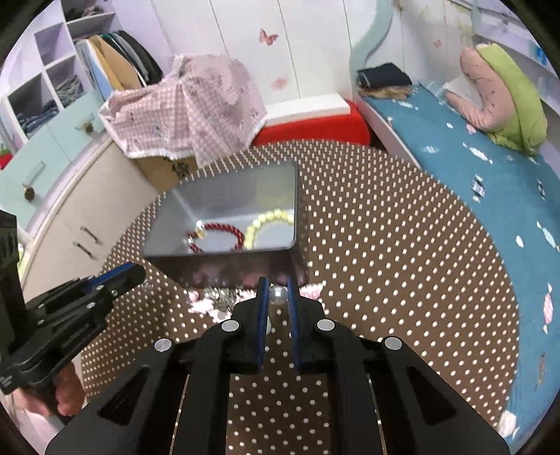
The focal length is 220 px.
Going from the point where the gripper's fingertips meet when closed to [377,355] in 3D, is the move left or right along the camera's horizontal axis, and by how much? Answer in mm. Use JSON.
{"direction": "right", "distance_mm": 36}

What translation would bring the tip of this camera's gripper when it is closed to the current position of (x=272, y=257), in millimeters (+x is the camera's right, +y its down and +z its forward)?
(-4, -20, 20)

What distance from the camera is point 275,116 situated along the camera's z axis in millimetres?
1182

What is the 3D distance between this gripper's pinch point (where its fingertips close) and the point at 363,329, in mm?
87

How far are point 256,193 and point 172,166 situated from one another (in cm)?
89.7

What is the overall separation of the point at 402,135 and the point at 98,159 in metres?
1.342

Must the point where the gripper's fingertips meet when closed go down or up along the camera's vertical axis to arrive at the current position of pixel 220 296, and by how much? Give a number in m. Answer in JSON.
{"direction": "down", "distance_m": 0.026}

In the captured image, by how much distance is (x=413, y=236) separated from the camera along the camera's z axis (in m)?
0.190

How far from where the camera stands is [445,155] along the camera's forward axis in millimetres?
631

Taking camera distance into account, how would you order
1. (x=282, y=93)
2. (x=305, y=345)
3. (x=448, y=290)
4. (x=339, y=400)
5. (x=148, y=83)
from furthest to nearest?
(x=282, y=93)
(x=148, y=83)
(x=448, y=290)
(x=305, y=345)
(x=339, y=400)

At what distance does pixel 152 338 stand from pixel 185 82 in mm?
834

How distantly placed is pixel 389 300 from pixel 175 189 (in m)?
0.248

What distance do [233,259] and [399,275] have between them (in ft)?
0.480

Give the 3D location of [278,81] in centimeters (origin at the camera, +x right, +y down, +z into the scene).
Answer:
(1.5, -103.9, 121.9)

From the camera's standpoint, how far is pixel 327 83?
1219 millimetres

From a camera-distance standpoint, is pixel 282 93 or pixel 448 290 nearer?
pixel 448 290

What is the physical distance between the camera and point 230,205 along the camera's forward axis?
249 mm

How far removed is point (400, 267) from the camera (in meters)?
0.177

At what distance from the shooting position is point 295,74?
1177 millimetres

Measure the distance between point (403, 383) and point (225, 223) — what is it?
24.5 centimetres

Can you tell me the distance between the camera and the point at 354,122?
110.6 centimetres

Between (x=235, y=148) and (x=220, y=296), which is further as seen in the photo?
(x=235, y=148)

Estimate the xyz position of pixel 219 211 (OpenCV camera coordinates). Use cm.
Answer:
(-6.9, -2.6, 25.8)

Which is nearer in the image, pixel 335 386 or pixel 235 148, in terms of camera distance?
pixel 335 386

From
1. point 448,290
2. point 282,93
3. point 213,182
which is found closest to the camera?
point 448,290

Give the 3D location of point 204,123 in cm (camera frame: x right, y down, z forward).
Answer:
(-27.4, -41.9, 72.1)

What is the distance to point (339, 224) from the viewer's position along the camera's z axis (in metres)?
0.223
